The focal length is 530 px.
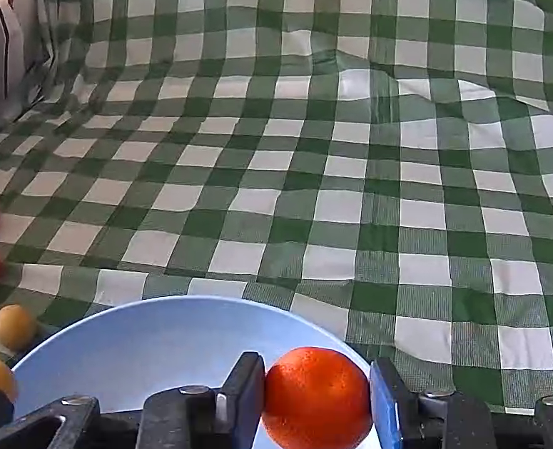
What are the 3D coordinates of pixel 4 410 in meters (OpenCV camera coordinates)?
(-0.100, 0.066, 0.168)

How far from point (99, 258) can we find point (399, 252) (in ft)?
0.672

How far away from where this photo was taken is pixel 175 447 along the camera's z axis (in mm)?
78

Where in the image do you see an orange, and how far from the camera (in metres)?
(317, 402), 0.119 metres

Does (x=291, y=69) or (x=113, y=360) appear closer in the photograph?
(x=113, y=360)

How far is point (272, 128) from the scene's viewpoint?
0.492 m

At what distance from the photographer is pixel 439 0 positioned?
0.512 m

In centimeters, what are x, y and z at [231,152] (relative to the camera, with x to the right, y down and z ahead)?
(-3.9, -6.2, 45.9)

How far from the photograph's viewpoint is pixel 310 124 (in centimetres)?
49.3

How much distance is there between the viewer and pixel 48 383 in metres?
0.248

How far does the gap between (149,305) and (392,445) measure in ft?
0.677

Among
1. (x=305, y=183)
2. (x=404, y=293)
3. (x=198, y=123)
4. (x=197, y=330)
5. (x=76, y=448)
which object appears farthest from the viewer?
(x=198, y=123)

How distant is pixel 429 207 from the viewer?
0.387m

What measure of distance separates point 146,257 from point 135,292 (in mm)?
43

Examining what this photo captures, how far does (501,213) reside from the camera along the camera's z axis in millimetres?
377

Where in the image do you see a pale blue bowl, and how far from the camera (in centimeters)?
(181, 335), 27.9 centimeters

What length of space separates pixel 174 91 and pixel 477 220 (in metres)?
0.334

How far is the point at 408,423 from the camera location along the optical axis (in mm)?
95

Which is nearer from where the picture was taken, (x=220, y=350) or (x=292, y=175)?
(x=220, y=350)
